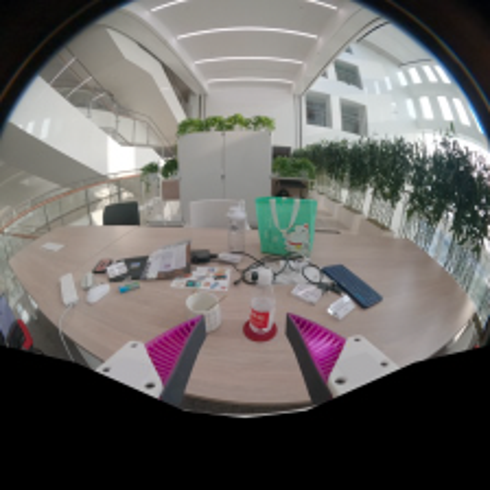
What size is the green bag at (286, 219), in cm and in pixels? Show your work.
Physical size ≈ 24.0 cm
Opposite edges: (286, 197), (286, 252)
Apparent size = 252 − 197 = 55 px
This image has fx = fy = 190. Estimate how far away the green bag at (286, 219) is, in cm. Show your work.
Distance = focal length × physical size ÷ apparent size = 190 × 24.0 ÷ 55 = 82.9 cm
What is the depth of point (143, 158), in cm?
456.3
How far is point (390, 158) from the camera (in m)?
1.989
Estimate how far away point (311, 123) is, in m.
5.609
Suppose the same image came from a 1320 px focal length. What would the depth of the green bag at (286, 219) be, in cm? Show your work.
Distance = focal length × physical size ÷ apparent size = 1320 × 24.0 ÷ 55 = 576.0 cm
